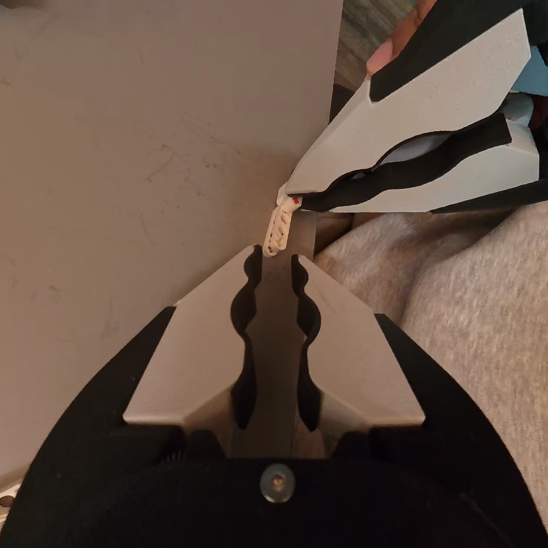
what is distance of point x=197, y=292 to the camera
I need it in centimeters.
Approximately 10.5 centimetres
Tell me the distance between point x=54, y=177 and point x=94, y=310. I need it in centimeters.
Approximately 5.6 centimetres
Please determine how far apart point x=53, y=93 and point x=17, y=75 are. I need it in centimeters.
Approximately 1.3 centimetres
Estimate depth: point x=420, y=150. I need it in centimeters.
Approximately 13.2 centimetres
How far away from the viewer does point x=383, y=363 sit, in centimeters?
Approximately 7.5 centimetres
How far apart, point to point, are point x=383, y=363 and point x=420, y=150, in centimeters?
Approximately 10.4 centimetres
Please tell me the depth of point x=94, y=310 as seen from the camera. I need it in centimeters.
Approximately 11.6 centimetres
